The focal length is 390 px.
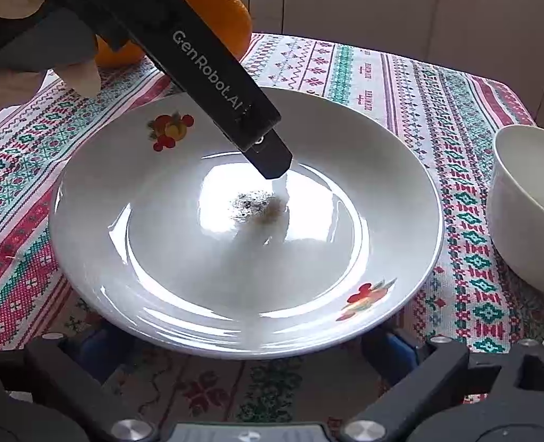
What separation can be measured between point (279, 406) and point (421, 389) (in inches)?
3.07

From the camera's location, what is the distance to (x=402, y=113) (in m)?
0.308

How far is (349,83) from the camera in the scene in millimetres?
342

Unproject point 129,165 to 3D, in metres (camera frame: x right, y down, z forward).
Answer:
(-0.079, -0.031, 0.209)

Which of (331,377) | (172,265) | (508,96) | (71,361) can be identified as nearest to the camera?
(71,361)

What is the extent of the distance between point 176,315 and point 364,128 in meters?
0.147

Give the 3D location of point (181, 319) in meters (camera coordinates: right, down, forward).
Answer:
(-0.036, 0.039, 0.153)

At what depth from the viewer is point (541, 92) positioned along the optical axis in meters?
0.885

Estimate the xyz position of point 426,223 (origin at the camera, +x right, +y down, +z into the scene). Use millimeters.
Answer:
(69, 1, 169)

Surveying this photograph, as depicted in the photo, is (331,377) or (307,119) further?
(307,119)

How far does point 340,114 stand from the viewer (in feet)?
0.754

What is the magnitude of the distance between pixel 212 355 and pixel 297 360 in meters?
0.046

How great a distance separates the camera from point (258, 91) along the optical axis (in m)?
0.133

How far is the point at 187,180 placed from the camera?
0.223 metres

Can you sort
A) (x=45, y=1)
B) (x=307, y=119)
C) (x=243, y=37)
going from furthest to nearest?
(x=243, y=37)
(x=307, y=119)
(x=45, y=1)

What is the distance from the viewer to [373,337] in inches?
4.75

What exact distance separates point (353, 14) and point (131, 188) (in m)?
0.873

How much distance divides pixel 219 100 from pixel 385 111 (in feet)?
0.703

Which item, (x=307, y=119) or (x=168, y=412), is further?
(x=307, y=119)

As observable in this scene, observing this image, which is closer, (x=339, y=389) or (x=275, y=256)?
(x=339, y=389)

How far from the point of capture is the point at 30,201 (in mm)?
204

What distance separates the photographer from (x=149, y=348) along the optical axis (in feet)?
0.484

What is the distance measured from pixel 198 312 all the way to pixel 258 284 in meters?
0.030
